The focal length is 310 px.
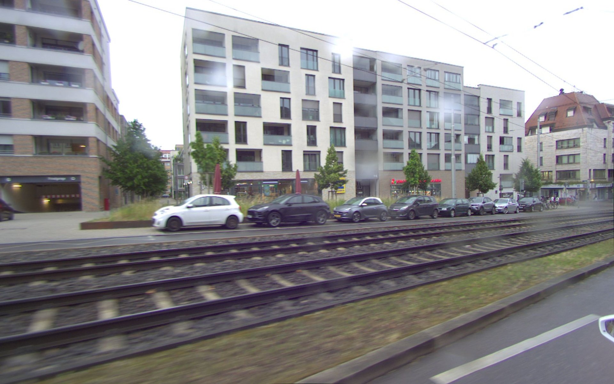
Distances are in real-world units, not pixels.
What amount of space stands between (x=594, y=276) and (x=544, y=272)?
1.28 m

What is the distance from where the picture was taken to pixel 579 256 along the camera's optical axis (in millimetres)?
7406

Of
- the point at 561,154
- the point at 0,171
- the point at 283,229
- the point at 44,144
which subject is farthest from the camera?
the point at 561,154

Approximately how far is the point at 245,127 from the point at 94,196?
15404 mm

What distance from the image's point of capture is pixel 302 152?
37324mm

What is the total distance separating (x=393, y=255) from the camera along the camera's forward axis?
7932mm

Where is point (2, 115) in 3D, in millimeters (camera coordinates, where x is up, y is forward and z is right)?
(6164, 25476, -24855)

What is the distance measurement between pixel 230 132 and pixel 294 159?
765 centimetres

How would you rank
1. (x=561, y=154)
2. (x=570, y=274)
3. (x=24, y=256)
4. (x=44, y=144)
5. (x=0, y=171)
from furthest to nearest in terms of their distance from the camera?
(x=561, y=154), (x=44, y=144), (x=0, y=171), (x=24, y=256), (x=570, y=274)

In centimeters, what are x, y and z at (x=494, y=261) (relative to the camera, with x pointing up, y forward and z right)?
(-146, 716, 421)

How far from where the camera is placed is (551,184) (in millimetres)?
68830

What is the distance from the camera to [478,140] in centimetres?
4953

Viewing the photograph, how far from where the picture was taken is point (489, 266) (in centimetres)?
607

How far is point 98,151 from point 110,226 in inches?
812

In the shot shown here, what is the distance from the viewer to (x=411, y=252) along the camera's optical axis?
27.3ft

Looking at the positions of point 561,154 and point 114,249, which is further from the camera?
point 561,154

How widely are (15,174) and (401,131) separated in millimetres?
41202

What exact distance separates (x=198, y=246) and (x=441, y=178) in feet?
145

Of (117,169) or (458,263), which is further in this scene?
(117,169)

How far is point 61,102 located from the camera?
28.8 meters

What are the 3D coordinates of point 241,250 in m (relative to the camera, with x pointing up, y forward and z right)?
(-1.50, 8.80, -1.89)

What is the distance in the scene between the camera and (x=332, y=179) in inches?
1191

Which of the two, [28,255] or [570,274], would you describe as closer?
[570,274]
